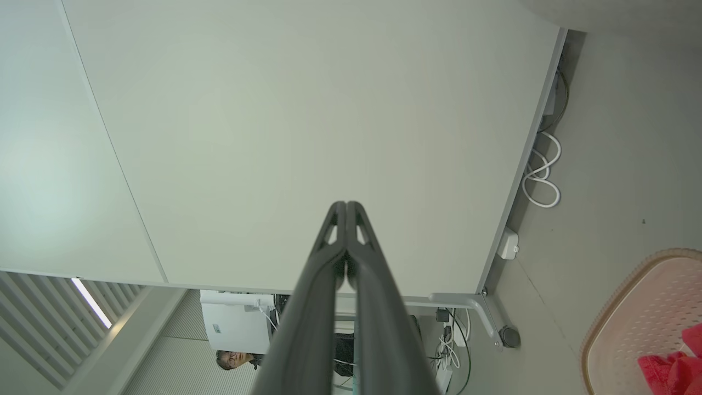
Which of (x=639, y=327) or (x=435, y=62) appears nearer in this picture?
(x=639, y=327)

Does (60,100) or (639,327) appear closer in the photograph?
(639,327)

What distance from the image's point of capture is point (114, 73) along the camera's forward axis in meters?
0.64

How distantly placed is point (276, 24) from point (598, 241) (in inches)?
33.42

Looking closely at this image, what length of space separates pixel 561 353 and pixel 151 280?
132.7cm

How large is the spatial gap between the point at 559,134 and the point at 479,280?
1.763ft

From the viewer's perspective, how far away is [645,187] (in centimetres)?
45.1

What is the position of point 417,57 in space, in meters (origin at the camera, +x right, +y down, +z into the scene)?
(0.160, -0.317, 0.610)

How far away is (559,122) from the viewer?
676 millimetres

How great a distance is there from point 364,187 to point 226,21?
52.4 cm

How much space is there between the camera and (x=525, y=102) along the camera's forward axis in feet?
2.12

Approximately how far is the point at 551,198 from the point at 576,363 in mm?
397

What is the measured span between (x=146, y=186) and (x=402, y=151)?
0.77 metres

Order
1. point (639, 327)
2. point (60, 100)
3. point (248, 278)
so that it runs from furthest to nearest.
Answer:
1. point (248, 278)
2. point (60, 100)
3. point (639, 327)

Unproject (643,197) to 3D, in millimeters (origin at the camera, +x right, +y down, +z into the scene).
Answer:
(536, 5, 454)

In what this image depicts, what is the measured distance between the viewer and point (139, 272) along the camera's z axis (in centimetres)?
98.8

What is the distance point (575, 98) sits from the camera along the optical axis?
2.032 ft

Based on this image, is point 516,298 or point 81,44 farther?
point 516,298

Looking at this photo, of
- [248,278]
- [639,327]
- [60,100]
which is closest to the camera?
[639,327]

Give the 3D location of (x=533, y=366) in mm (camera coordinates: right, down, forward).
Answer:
(537, 497, 742)

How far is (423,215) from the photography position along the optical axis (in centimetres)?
81.8

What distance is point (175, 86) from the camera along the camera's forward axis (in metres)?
0.66

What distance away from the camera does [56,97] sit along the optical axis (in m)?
0.68
